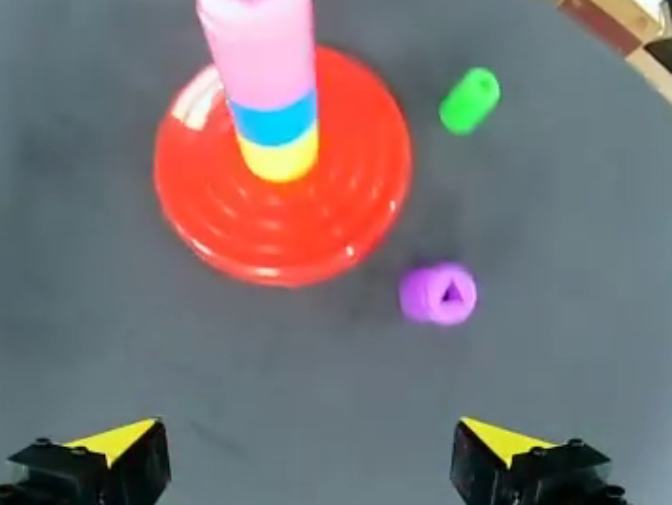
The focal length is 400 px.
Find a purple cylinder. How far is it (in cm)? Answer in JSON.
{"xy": [441, 291], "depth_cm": 21.1}
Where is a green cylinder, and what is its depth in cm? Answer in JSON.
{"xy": [473, 97], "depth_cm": 22.4}
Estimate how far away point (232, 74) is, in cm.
13.8
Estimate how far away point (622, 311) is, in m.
0.272
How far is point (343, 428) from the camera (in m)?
0.260
